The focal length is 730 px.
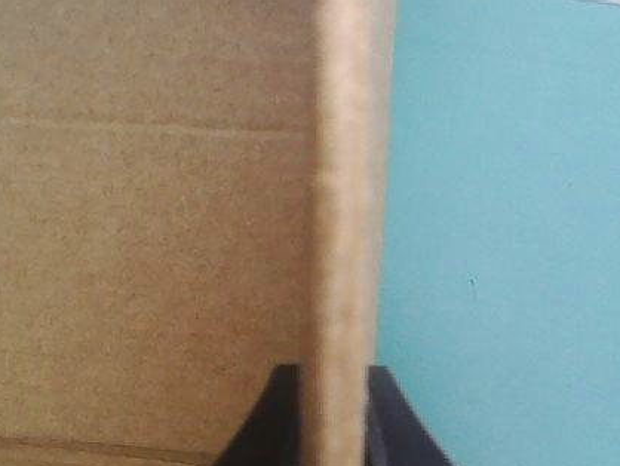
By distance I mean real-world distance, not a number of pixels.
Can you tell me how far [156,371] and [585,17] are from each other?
41.6 centimetres

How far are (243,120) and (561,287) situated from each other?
1.006 ft

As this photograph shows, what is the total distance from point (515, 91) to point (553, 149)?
47 mm

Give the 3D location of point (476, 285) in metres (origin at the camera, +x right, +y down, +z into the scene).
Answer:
(0.099, 0.031, 0.435)

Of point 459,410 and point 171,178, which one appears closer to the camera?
point 171,178

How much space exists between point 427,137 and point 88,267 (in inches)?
13.00

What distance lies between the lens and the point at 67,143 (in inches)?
6.82

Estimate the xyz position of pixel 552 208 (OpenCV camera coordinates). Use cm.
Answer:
(14.7, -1.5, 44.4)

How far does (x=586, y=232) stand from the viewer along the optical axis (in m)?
0.44

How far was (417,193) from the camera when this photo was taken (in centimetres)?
46.0

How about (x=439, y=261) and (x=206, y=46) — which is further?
(x=439, y=261)

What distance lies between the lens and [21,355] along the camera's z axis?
0.18 metres

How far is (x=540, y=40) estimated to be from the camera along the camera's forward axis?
1.586 feet

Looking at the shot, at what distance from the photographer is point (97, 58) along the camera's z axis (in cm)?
17.2

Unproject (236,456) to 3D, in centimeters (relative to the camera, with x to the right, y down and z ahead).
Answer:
(-0.9, 2.7, 8.9)

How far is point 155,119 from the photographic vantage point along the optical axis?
0.17 metres

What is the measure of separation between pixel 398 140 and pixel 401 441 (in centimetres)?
39.4

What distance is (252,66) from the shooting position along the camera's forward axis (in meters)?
0.17

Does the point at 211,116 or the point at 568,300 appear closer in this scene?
the point at 211,116

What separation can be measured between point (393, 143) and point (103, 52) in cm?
32.0

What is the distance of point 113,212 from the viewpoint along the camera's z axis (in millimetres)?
174
